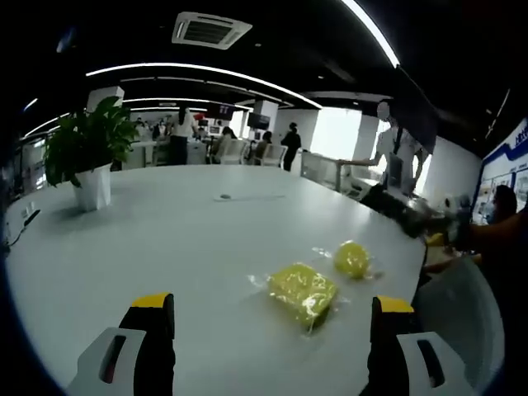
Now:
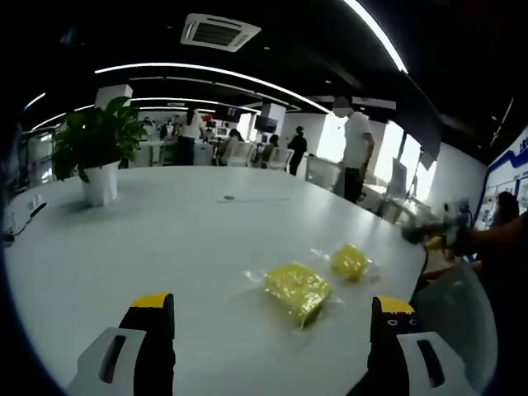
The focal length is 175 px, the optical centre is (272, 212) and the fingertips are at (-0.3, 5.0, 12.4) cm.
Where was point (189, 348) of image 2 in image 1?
[190, 349]
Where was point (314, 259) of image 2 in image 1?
[317, 258]
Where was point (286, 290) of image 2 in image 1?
[291, 292]
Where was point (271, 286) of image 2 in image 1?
[276, 290]
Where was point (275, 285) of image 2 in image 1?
[280, 288]
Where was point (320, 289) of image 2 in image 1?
[327, 290]
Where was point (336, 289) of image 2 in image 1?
[341, 288]
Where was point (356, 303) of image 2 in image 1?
[362, 301]
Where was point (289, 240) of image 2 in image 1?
[290, 239]
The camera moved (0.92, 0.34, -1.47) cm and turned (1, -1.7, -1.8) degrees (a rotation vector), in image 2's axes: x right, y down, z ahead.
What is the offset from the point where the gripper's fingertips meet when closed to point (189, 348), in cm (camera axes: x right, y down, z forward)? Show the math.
Match in image 1: (190, 349)
Lens distortion: too large to triangulate
Estimated depth: about 13.6 cm
Right of the camera: about -9.5 cm
Down from the camera: about 15.4 cm
From the fingertips = (right, down, depth) - fingertips = (-9.5, 15.4, 13.6) - (-0.3, 5.0, 12.4) = (-9.2, 10.4, 1.2) cm
Between the fingers? no
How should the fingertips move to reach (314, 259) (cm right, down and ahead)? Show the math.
Match in image 1: (317, 258)
Lens distortion: small
Corrected for the turn = (317, 258) rotated by (-1, 1.7, 1.8) degrees = (321, 263)
Parallax in x = 321 - 314 = 7 px, too small to triangulate
Estimated depth: about 34.6 cm
Right of the camera: about 8.7 cm
Down from the camera: about 9.7 cm
From the fingertips = (right, down, depth) - fingertips = (8.7, 9.7, 34.6) - (-0.3, 5.0, 12.4) = (9.0, 4.7, 22.2) cm
Between the fingers? no
